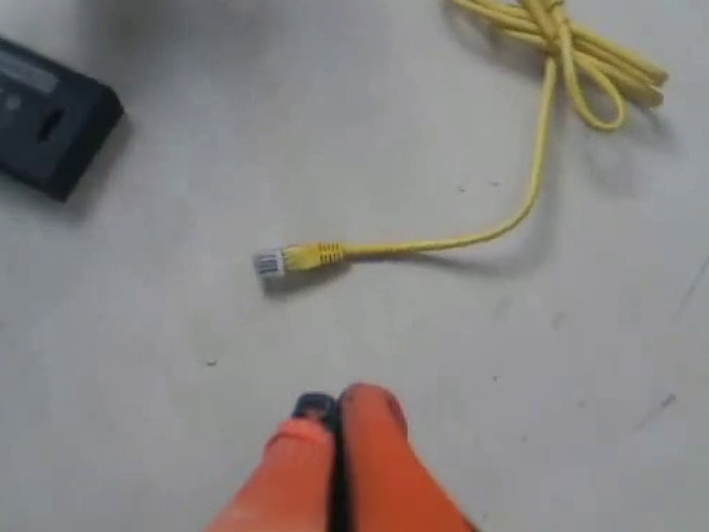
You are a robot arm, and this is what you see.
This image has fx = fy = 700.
Question: Checking: how far is the surface at [613, 143] from my camera right now?
Answer: 35.0 cm

Question: Give me the range from the camera to the surface at [555, 54].
Answer: 34.6 cm

Question: What's the depth of the surface at [653, 77] in this frame?
Answer: 34.2 cm

Question: If you measured straight from the surface at [578, 311] to the surface at [653, 77] with a ruler, what would you get?
Answer: 12.1 cm

Question: At what distance from the camera does the surface at [532, 507] appear?
Answer: 30.7 cm

